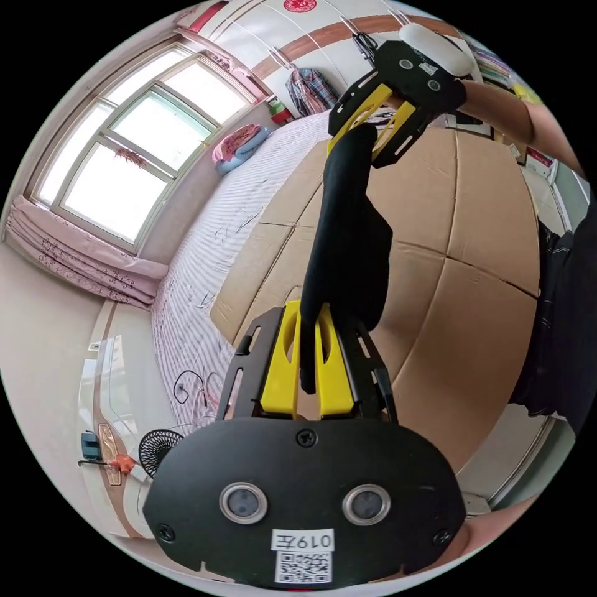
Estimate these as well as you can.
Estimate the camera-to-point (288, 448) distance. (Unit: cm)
4.3 cm.
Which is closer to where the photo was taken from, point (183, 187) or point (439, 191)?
Point (439, 191).
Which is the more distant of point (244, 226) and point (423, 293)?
Point (244, 226).
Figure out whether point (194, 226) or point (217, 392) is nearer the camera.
Point (217, 392).
